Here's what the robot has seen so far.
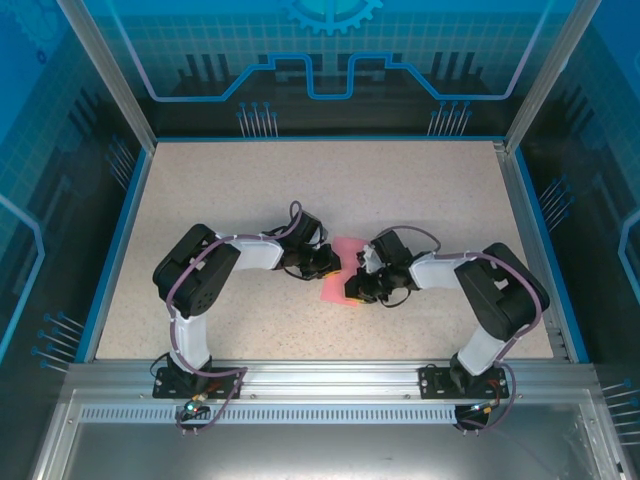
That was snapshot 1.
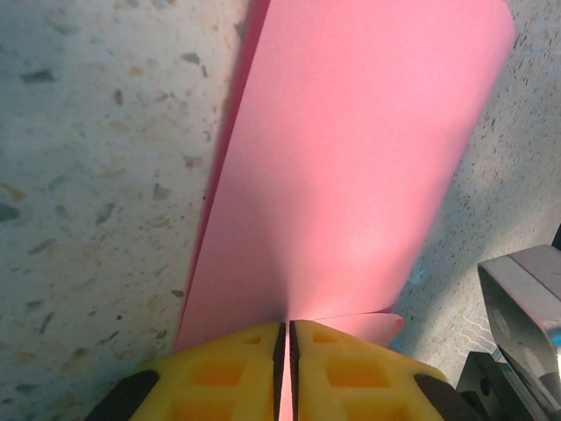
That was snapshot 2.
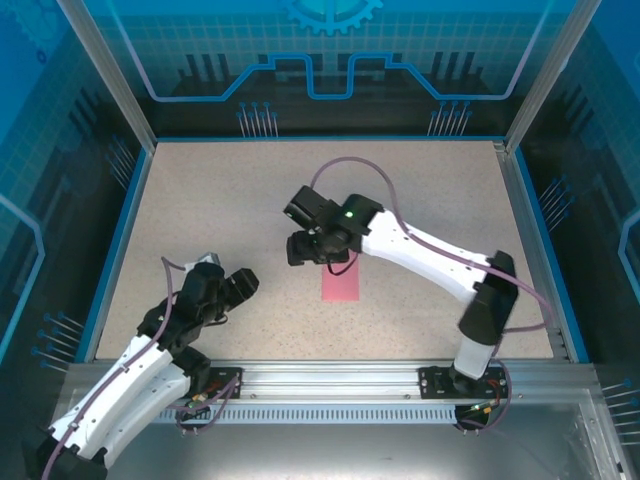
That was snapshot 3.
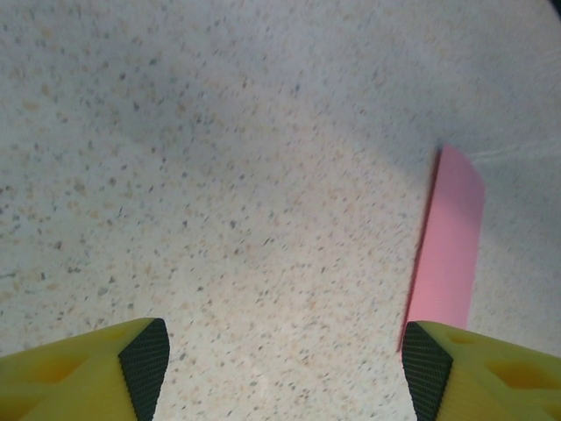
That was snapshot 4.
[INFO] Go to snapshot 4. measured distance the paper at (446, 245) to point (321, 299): 15.5cm
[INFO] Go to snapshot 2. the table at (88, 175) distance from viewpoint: 4.8cm
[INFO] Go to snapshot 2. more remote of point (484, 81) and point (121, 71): Point (484, 81)
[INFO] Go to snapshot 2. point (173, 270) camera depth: 6.4cm
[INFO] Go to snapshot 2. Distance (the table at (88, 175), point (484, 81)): 13.5cm
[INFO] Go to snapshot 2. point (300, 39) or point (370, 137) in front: Point (300, 39)
